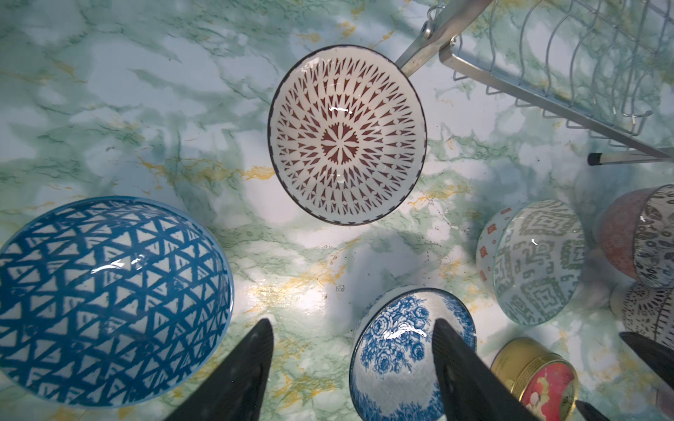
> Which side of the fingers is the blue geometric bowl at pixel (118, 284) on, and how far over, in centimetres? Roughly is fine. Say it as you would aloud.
seventeen centimetres left
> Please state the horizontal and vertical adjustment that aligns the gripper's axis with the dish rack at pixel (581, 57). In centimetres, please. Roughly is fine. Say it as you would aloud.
thirty centimetres right, then ten centimetres up
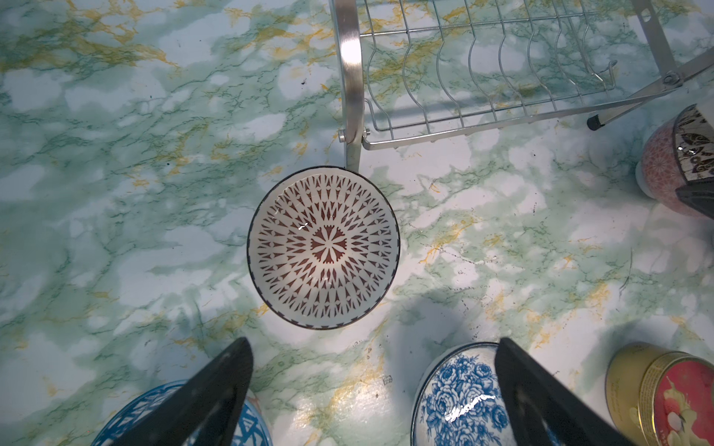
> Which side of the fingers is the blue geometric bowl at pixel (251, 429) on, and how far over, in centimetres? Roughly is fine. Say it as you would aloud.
eight centimetres left
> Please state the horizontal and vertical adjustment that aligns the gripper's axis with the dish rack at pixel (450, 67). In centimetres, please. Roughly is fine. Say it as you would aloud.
ten centimetres right, then nine centimetres up
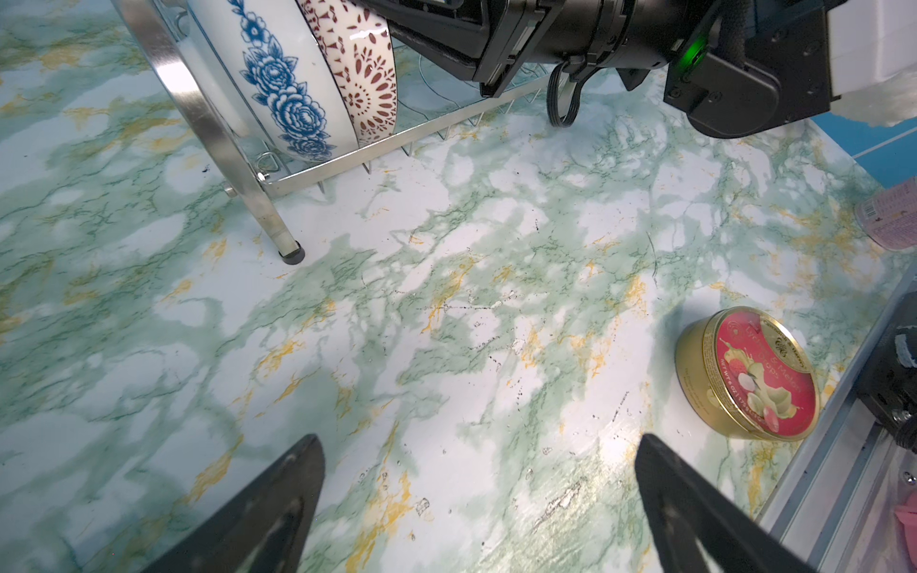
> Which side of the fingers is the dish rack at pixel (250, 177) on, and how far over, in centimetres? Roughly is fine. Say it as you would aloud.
twelve centimetres left
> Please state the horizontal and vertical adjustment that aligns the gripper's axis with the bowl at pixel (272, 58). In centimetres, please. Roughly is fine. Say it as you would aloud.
ten centimetres left, then ten centimetres up
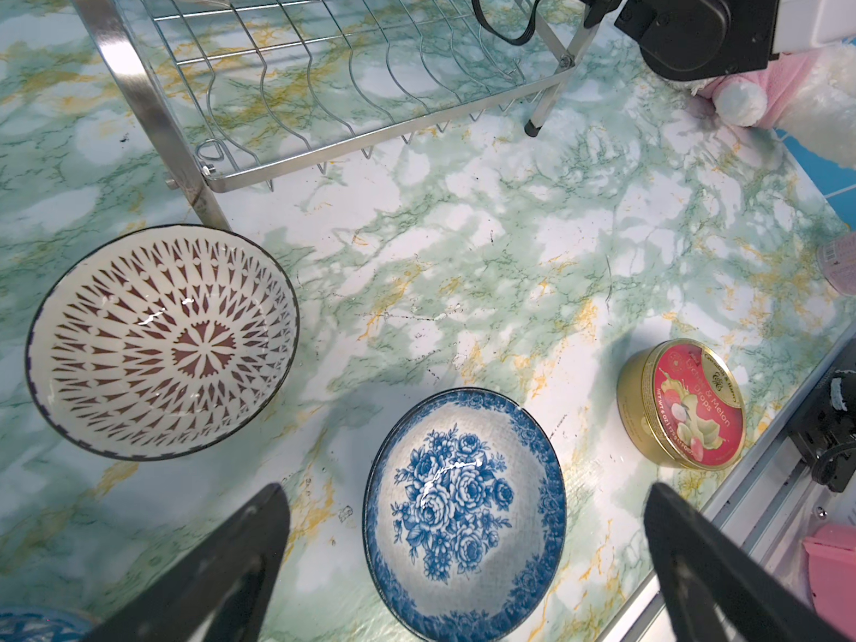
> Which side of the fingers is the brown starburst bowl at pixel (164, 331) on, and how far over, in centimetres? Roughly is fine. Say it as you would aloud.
eighteen centimetres left
